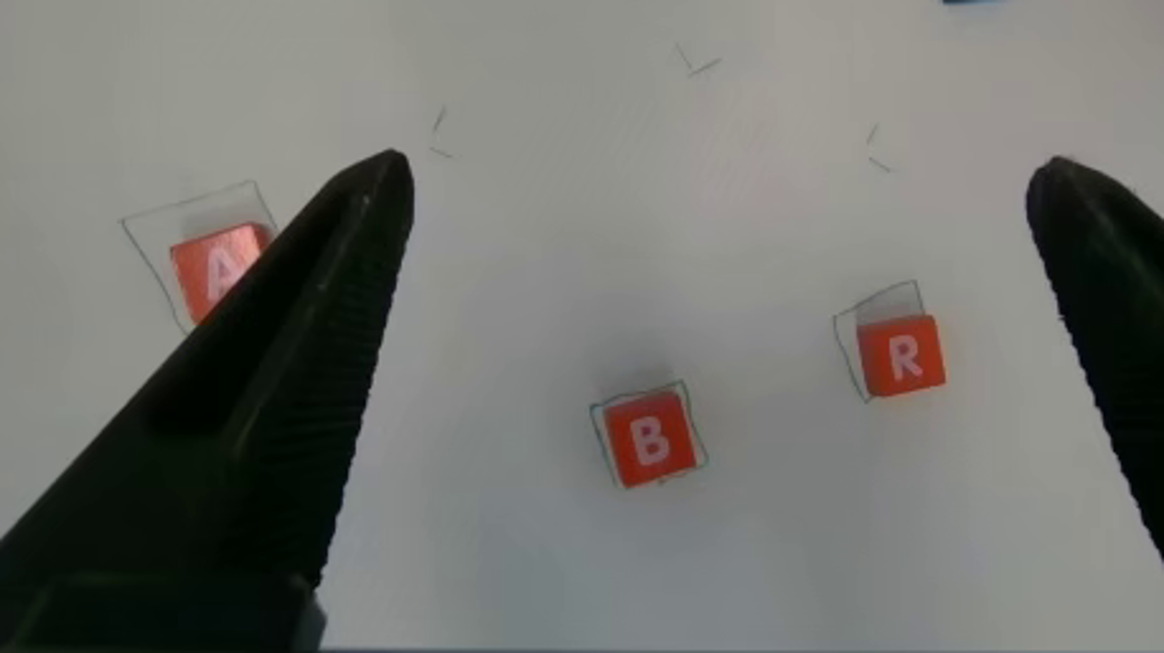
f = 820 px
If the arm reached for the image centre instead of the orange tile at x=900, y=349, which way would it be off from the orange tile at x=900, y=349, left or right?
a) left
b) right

a) left

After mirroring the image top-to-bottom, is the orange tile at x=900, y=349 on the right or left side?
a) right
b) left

a) right

